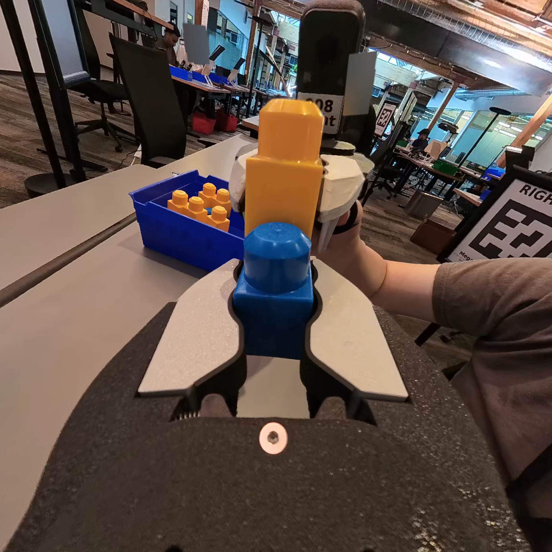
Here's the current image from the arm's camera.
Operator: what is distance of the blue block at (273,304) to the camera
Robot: 9.2 centimetres or so.
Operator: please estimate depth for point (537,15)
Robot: That's 358.6 centimetres.
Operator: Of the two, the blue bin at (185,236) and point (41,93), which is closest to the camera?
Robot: The blue bin at (185,236) is closer.
